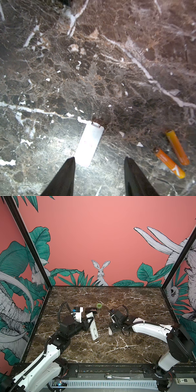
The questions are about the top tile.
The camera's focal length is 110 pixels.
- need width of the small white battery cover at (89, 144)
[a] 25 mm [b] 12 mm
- a
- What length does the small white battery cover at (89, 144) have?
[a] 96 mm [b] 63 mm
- b
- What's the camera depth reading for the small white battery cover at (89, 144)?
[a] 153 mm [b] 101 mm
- a
